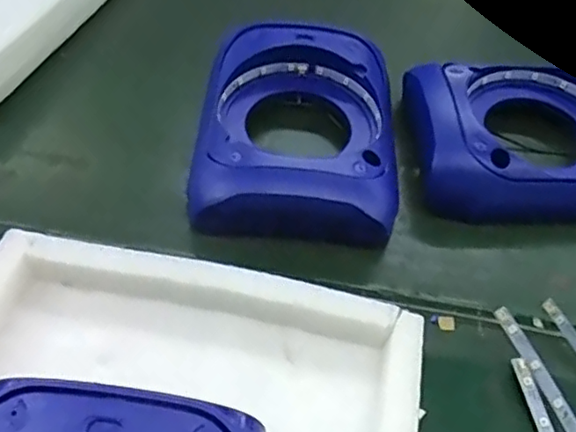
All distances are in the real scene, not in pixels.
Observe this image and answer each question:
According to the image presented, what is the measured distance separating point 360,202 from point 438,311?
0.334ft

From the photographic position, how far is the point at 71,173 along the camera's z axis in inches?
22.61

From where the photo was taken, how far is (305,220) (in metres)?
0.491

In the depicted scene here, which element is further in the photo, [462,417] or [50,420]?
[462,417]

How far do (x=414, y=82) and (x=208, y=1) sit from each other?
0.467 metres

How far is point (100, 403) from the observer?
32.2cm

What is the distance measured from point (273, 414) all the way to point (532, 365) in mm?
186

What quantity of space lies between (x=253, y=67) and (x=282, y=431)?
34.3 centimetres

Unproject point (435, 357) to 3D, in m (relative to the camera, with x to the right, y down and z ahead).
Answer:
(0.106, 0.102, 0.444)

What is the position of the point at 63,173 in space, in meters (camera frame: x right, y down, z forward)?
(-0.207, -0.039, 0.568)

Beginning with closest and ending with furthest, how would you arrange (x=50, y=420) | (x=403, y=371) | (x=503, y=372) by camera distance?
(x=50, y=420), (x=403, y=371), (x=503, y=372)

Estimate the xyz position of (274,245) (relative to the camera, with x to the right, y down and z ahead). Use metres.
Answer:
(-0.011, 0.025, 0.510)

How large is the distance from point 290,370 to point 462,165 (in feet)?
0.763

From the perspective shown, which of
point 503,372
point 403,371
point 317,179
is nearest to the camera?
point 403,371

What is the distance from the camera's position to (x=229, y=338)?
40.8cm

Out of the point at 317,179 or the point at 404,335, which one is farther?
the point at 317,179

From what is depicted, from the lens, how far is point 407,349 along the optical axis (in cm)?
39.1

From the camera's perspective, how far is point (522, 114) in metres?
0.634

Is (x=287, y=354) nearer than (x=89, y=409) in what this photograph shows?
No

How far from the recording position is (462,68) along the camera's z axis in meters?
0.595

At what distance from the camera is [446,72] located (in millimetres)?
589

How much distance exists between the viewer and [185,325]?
41.2cm

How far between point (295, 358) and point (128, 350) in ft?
0.359
